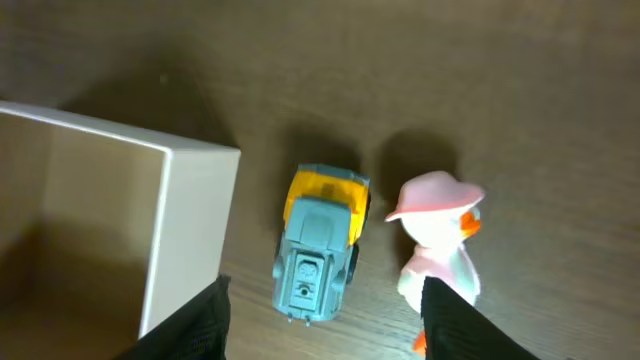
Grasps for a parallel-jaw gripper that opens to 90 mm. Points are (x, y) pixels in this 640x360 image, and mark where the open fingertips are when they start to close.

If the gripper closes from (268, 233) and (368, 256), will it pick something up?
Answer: Yes

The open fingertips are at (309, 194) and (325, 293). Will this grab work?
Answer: No

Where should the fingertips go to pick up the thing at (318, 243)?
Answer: [[272, 231], [370, 252]]

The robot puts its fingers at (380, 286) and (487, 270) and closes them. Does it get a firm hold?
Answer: Yes

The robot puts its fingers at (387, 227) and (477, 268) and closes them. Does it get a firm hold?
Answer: No

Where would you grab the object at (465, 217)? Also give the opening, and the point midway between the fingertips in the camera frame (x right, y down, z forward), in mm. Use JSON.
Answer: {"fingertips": [[388, 240], [486, 229]], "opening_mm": 71, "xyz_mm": [89, 42, 240]}

